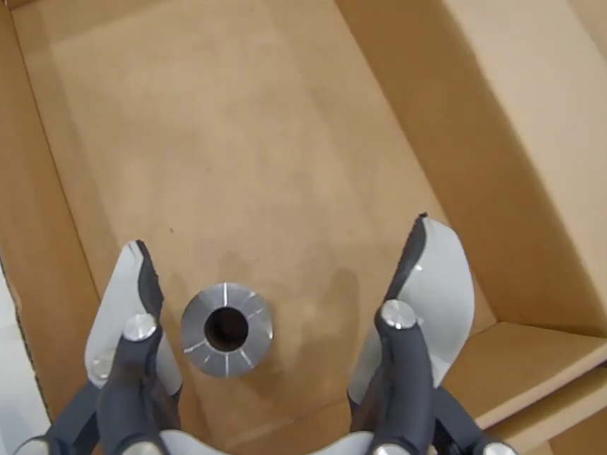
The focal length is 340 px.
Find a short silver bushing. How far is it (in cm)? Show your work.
Position in the image: (226, 323)
Opposite edges: (218, 283), (234, 376)
Size in the image = √((234 - 218)² + (376 - 283)²) = 94 px
Actual size ≈ 3.7 cm
Depth = focal length × actual size / size in the image = 340 × 3.7 / 94 = 13.4 cm
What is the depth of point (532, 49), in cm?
16.3
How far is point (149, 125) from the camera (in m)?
0.200
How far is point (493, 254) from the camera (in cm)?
17.0
